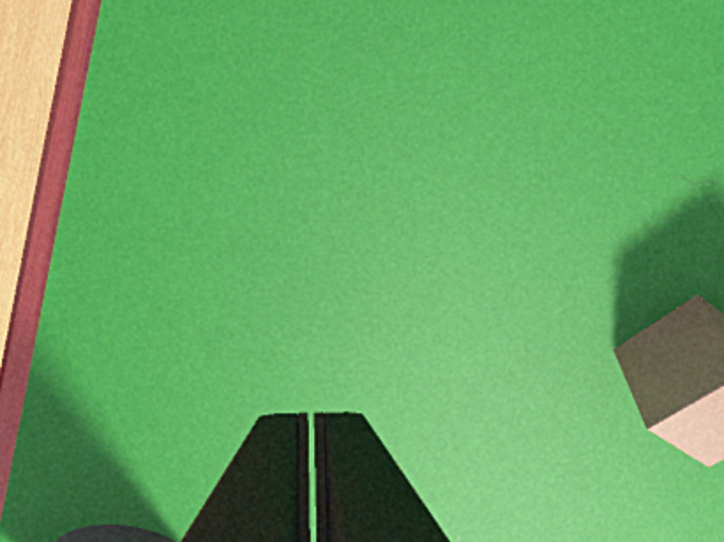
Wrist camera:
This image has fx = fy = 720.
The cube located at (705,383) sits 144mm from the gripper's fingertips.
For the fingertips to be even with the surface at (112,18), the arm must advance 91mm.
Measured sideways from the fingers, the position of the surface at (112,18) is 45mm left.
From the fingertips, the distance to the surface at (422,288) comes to 111mm.
